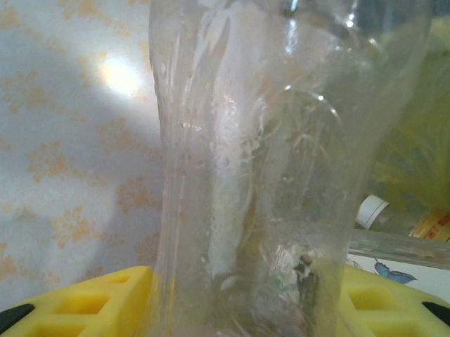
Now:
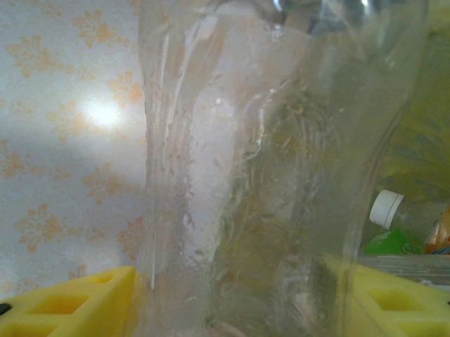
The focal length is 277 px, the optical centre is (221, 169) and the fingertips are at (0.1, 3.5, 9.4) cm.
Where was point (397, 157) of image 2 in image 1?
[391, 166]
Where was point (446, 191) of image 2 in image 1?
[425, 207]
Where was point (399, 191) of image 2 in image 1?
[385, 198]
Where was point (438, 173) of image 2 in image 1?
[423, 189]
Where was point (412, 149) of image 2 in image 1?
[406, 161]
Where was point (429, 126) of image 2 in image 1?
[426, 140]
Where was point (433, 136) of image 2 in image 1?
[428, 152]
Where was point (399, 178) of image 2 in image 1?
[389, 187]
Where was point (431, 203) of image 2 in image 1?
[410, 214]
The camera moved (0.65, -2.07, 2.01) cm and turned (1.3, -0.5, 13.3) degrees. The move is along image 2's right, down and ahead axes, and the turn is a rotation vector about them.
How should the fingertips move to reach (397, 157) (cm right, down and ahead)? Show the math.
Same point in image 1: (391, 166)
Lens distortion: small
Corrected for the turn = (391, 166) rotated by (-1.3, 0.5, -13.3) degrees = (389, 133)
Shift in y = 133 - 157 = -24 px
Pixels from centre = 133 - 169 = -36 px
Depth = (focal length × move down - pixels from centre × move ahead) / shift = (277 × (-2.07) - (-36) × 2.01) / (-24) = (-573.39 - (-72.36)) / (-24) = -501.03 / (-24) = 20.9 cm
Right of the camera = (x - centre x) × depth / focal length = (397 - 221) × 20.9 / 277 = 13.3 cm
Down from the camera = (y - centre y) × depth / focal length = (157 - 169) × 20.9 / 277 = -0.9 cm
Offset = (right, down, depth) - fingertips = (13.3, -0.9, 20.9) - (0.1, 3.5, 9.4) = (13.2, -4.4, 11.5) cm
Is that point where the fingertips would close? no
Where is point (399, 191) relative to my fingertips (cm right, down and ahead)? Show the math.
Same point in image 1: (385, 198)
Lens distortion: small
Corrected for the turn = (385, 198) rotated by (-1.3, 0.5, -13.3) degrees = (391, 165)
Shift in y = 165 - 191 = -26 px
Pixels from centre = 165 - 169 = -4 px
Depth = (focal length × move down - pixels from centre × move ahead) / shift = (277 × (-2.07) - (-4) × 2.01) / (-26) = (-573.39 - (-8.04)) / (-26) = -565.35 / (-26) = 21.7 cm
Right of the camera = (x - centre x) × depth / focal length = (399 - 221) × 21.7 / 277 = 13.9 cm
Down from the camera = (y - centre y) × depth / focal length = (191 - 169) × 21.7 / 277 = 1.7 cm
Offset = (right, down, depth) - fingertips = (13.9, 1.7, 21.7) - (0.1, 3.5, 9.4) = (13.8, -1.8, 12.3) cm
Is that point where the fingertips would close? no
